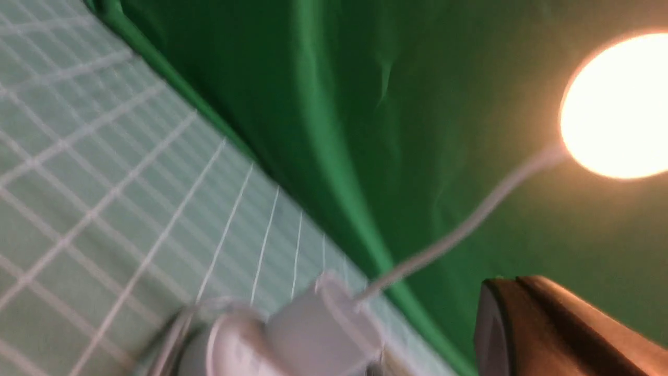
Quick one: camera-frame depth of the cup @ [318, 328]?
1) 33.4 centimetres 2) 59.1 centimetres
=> 1)
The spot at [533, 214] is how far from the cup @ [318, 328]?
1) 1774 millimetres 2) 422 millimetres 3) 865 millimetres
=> 2)
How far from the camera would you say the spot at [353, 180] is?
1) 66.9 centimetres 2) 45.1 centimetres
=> 1)
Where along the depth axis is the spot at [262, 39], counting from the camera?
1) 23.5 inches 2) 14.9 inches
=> 1)
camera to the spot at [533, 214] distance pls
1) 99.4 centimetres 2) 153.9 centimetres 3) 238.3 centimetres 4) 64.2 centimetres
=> 4)
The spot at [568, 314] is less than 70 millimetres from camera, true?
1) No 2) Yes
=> 1)
